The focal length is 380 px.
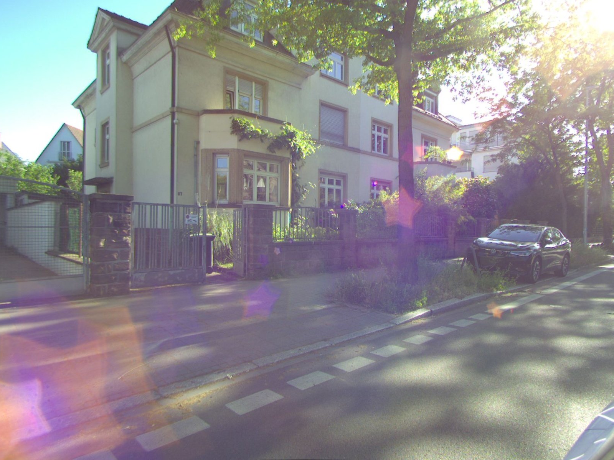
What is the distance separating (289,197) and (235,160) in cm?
298

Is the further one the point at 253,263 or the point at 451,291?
the point at 253,263

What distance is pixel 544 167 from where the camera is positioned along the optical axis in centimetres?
2783

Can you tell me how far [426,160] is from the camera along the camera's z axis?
23.0 meters

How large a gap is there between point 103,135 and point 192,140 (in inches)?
255

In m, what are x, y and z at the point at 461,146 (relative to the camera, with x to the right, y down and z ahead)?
(16.91, -8.81, 41.83)

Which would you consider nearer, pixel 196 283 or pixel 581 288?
pixel 196 283

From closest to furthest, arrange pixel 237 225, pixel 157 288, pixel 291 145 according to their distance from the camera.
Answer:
pixel 157 288
pixel 237 225
pixel 291 145

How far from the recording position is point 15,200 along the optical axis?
58.9 ft

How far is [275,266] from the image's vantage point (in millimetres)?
9675

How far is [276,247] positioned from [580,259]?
1243cm

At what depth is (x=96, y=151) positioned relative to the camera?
1773 centimetres

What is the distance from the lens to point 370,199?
2047 cm

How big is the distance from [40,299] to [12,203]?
14.8 m

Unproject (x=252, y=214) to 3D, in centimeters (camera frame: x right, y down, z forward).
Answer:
(-133, -37, 925)

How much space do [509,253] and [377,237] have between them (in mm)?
3949

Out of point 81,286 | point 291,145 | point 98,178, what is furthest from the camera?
point 98,178

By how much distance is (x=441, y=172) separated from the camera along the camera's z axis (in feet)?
76.4

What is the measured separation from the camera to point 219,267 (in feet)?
36.1

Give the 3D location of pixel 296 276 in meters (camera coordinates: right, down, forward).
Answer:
(-0.28, 1.13, 9.62)

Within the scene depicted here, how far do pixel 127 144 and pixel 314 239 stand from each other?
10202 millimetres

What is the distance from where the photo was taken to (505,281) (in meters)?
10.3

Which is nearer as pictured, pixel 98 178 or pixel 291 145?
pixel 291 145
